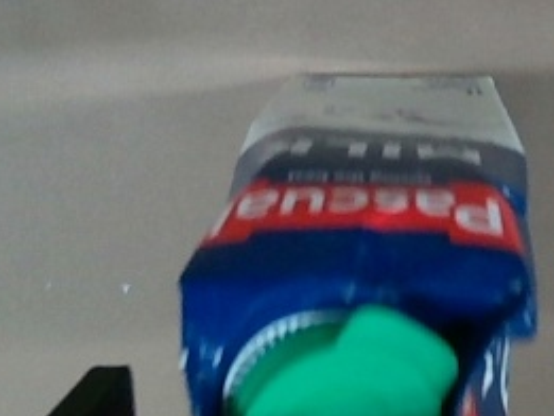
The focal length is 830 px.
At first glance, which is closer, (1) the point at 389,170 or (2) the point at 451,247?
(2) the point at 451,247

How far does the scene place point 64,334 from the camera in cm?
35.1

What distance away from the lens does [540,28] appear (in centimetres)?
28.2

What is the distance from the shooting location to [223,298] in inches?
4.93

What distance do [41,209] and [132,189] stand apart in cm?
3.6

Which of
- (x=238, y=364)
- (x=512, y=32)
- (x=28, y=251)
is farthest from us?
(x=28, y=251)

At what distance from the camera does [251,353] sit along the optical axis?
0.405 ft

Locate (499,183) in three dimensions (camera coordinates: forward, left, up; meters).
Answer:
(0.158, -0.044, 0.005)

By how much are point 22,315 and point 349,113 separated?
7.31 inches

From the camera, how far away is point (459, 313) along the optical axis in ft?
0.402

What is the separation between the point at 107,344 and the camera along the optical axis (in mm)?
350

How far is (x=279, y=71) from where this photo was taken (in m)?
0.302

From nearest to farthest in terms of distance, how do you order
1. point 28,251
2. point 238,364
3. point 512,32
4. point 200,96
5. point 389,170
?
point 238,364 < point 389,170 < point 512,32 < point 200,96 < point 28,251

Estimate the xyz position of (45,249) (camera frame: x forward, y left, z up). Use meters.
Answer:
(0.340, 0.087, -0.015)

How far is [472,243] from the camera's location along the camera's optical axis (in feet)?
0.429

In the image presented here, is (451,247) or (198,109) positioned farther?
(198,109)

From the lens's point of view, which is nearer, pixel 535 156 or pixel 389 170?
pixel 389 170

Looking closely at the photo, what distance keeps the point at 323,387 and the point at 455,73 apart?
197 millimetres

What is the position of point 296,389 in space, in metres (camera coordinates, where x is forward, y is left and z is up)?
(0.119, -0.003, -0.025)

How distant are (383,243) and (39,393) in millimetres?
264

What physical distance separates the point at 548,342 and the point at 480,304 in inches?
8.58

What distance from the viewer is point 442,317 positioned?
0.123 m
